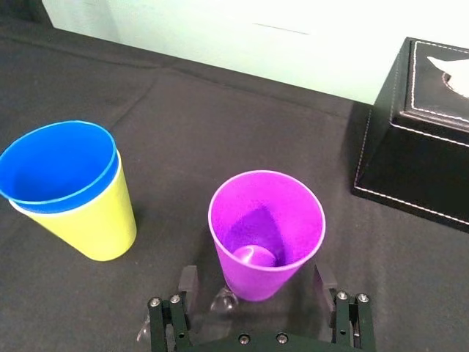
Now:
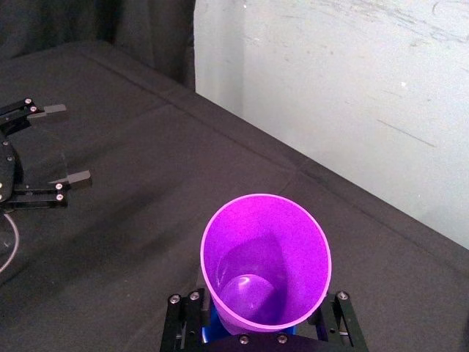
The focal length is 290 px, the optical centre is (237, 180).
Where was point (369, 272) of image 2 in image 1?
[247, 134]
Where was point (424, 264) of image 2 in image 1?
[300, 115]
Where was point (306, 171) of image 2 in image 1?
[174, 67]
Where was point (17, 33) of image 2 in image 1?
out of view
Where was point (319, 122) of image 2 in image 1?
[202, 45]
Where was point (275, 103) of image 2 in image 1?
[155, 37]
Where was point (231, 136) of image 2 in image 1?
[87, 55]
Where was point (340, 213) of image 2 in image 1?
[213, 94]
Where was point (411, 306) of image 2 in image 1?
[290, 151]
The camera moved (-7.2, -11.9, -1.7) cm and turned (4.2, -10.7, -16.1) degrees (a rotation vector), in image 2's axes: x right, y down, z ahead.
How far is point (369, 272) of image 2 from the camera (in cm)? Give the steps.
In image 1: (247, 134)
Lens distortion: small
With the camera's turn undone = (247, 134) rotated by (-4.2, 10.7, 16.1) degrees = (311, 167)
Shift in y = 167 - 272 = -105 px
Pixels from centre = 167 - 180 = -13 px
Depth = (focal length * move down - pixels from centre * move ahead) / shift = (290 * (-11.9) - (-13) * (-1.7)) / (-105) = (-3451 - 22.1) / (-105) = -3473.1 / (-105) = 33.1 cm
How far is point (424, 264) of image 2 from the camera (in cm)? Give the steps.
In image 1: (300, 115)
Lens distortion: small
With the camera's turn undone = (300, 115) rotated by (-4.2, 10.7, 16.1) degrees = (372, 162)
Shift in y = 162 - 264 = -102 px
Pixels from centre = 162 - 180 = -18 px
Depth = (focal length * move down - pixels from centre * move ahead) / shift = (290 * (-11.9) - (-18) * (-1.7)) / (-102) = (-3451 - 30.6) / (-102) = -3481.6 / (-102) = 34.1 cm
